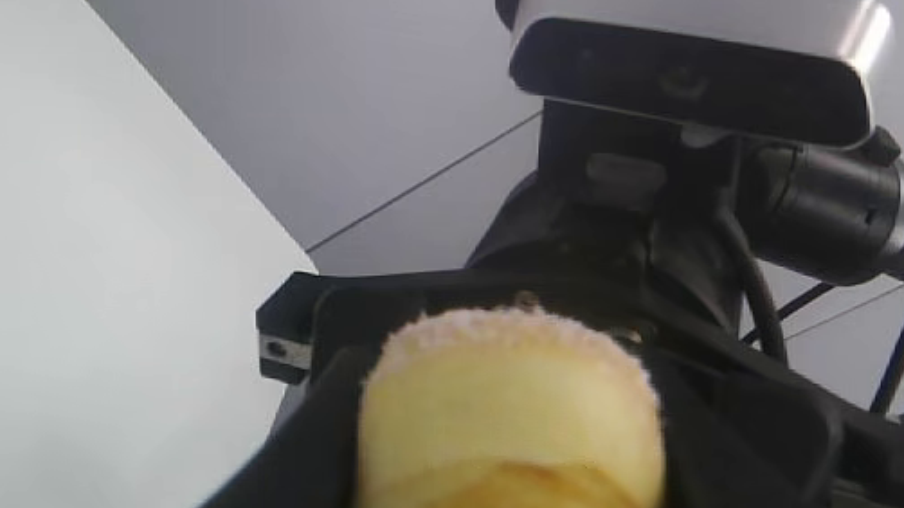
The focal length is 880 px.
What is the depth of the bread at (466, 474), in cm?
8.6
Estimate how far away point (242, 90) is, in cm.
86.8
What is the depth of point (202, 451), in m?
0.53
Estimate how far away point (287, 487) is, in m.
0.08
